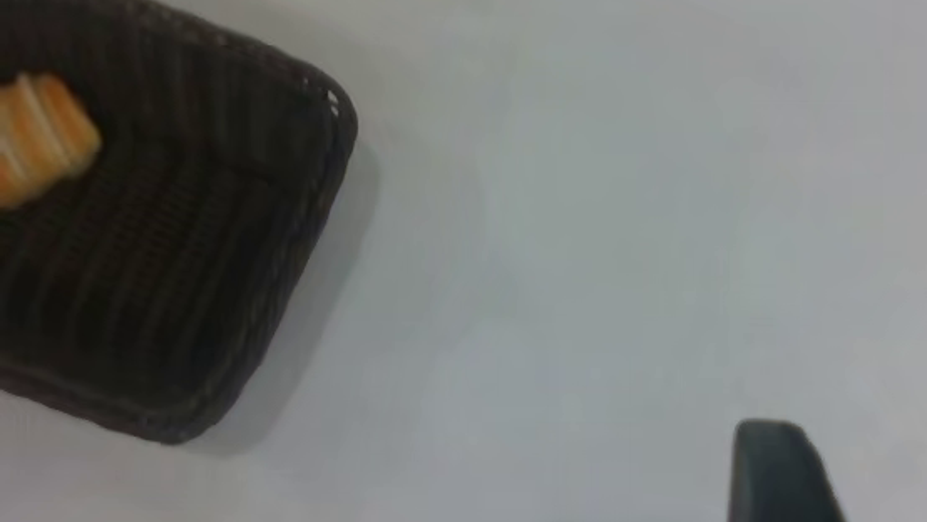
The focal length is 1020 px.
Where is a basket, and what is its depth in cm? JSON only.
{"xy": [183, 251], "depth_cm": 56.2}
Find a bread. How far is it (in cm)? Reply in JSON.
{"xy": [42, 131], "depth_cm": 53.4}
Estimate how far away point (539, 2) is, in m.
0.630
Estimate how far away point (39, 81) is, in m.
0.545
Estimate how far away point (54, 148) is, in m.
0.538
